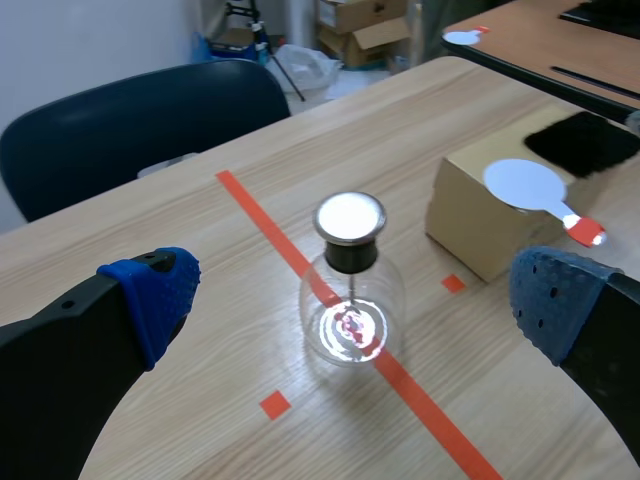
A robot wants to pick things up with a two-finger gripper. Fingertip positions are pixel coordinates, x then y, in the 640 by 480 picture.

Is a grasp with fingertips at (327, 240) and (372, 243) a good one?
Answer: No

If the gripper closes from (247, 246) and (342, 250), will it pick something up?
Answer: No

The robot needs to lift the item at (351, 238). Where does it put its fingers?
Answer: [[301, 242], [398, 244]]

